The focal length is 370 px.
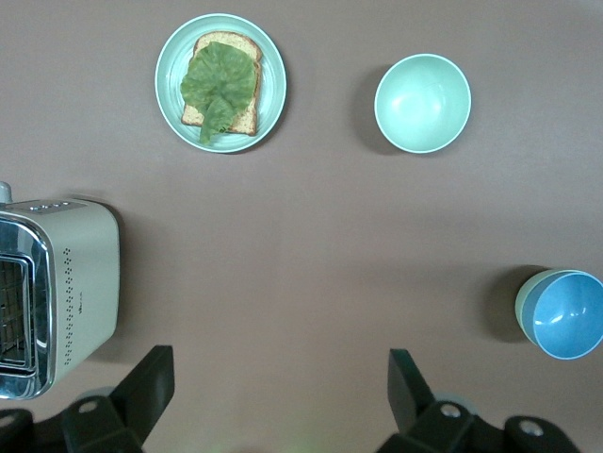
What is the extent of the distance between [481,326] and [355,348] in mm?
220

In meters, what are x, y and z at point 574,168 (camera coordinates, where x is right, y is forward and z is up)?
(0.426, 0.571, 0.098)

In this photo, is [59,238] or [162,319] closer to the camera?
[59,238]

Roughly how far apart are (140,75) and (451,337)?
2.195 ft

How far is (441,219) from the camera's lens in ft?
1.95

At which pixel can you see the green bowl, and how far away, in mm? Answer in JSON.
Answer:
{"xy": [520, 304], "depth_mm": 570}

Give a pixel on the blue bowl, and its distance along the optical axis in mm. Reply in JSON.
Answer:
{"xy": [567, 314], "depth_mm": 589}

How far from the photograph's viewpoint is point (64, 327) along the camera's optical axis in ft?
1.59

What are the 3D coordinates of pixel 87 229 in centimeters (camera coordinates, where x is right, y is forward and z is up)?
(-31.4, 52.3, 0.1)

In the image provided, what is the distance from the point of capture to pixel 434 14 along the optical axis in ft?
1.77

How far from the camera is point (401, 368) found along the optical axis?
0.13m

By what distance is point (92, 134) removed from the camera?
58.9cm

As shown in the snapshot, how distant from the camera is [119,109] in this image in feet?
1.90

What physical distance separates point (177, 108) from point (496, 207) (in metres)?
0.53

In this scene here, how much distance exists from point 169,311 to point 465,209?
53.2cm

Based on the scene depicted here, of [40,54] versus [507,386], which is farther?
[507,386]

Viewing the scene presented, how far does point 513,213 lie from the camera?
1.926 ft

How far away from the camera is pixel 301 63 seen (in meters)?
0.56
